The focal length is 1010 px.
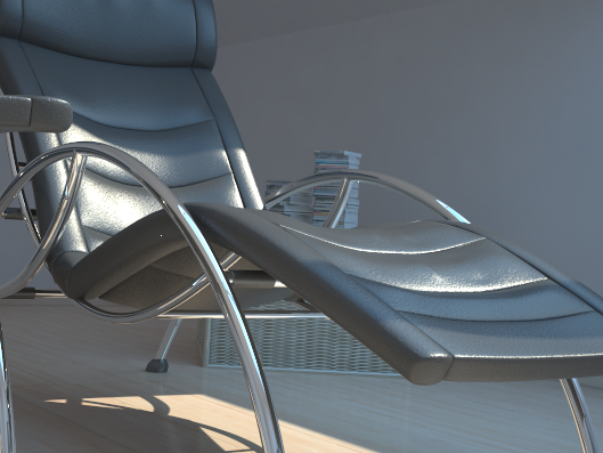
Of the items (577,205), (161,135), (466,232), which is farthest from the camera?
(577,205)

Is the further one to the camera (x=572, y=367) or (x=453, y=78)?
(x=453, y=78)

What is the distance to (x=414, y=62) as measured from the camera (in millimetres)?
4541

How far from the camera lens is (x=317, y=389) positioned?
322 centimetres

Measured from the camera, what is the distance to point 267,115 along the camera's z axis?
17.7 feet

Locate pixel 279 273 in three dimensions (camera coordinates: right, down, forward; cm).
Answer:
(-4, 8, 165)

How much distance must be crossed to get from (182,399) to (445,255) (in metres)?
1.15

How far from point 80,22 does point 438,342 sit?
5.72ft

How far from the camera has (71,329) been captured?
4.37 m

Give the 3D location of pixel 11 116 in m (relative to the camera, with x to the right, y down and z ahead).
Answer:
(-0.43, -0.16, 1.49)

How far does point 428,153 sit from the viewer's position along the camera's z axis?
445 cm

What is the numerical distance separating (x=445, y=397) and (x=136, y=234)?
61.8 inches

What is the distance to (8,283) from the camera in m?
2.41

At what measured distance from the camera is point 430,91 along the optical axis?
446 cm

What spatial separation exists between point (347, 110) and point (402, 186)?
2472 millimetres

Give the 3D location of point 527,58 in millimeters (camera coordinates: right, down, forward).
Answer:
(875, -652, 4055)

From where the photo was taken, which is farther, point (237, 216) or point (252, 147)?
point (252, 147)

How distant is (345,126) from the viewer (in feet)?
16.0

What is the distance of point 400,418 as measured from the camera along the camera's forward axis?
284 centimetres

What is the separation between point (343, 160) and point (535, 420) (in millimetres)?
1228

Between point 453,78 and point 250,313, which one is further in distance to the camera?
point 453,78

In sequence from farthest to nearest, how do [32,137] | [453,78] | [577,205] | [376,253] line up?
1. [453,78]
2. [577,205]
3. [32,137]
4. [376,253]

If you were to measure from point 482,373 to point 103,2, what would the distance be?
5.97 feet
